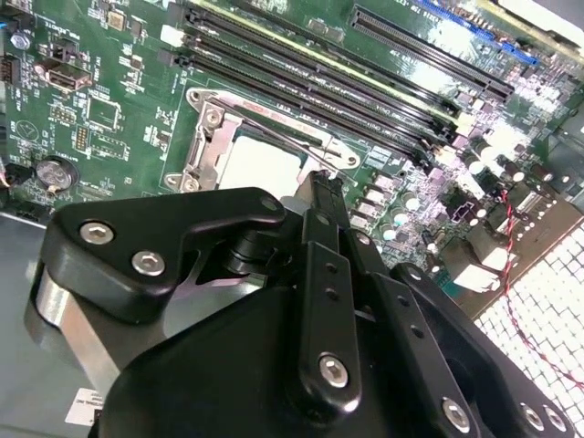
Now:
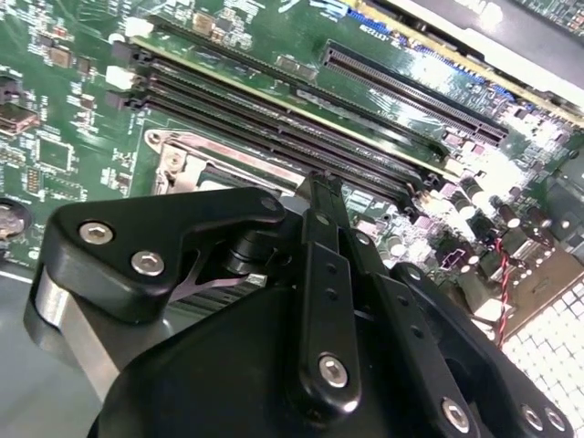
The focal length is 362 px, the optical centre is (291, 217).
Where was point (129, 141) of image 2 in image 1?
[171, 100]
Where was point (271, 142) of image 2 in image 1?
[301, 100]
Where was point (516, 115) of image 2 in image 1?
[521, 75]
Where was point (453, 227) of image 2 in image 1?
[463, 184]
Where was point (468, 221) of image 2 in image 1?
[477, 177]
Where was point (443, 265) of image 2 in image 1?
[454, 217]
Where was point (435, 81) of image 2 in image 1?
[449, 43]
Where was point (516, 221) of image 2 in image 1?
[521, 175]
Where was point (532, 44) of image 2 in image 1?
out of view
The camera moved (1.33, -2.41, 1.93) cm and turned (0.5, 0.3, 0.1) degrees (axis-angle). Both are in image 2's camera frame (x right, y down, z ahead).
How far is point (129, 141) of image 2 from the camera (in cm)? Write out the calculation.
Same point in image 1: (171, 100)
Lens distortion: small
Without the rotation = (171, 100) rotated by (-0.5, -0.3, -0.1) degrees = (169, 103)
Disparity in x = 169 − 129 = 40 px
Pixels from centre = 169 − 291 = -122 px
Depth = (focal length × move right − pixels from centre × move ahead) ÷ disparity = (362 × 1.33 − (-122) × 1.93) ÷ 40 = (481.46 − (-235.46)) ÷ 40 = 716.92 ÷ 40 = 17.9 cm
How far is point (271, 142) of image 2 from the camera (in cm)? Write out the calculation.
Same point in image 1: (301, 100)
Lens distortion: small
Without the rotation = (301, 100) rotated by (-0.5, -0.3, -0.1) degrees = (299, 103)
Disparity in y = 103 − 142 = -39 px
Pixels from centre = 103 − 217 = -114 px
Depth = (focal length × move down − pixels from centre × move ahead) ÷ disparity = (362 × (-2.41) − (-114) × 1.93) ÷ (-39) = (-872.42 − (-220.02)) ÷ (-39) = -652.4 ÷ (-39) = 16.7 cm
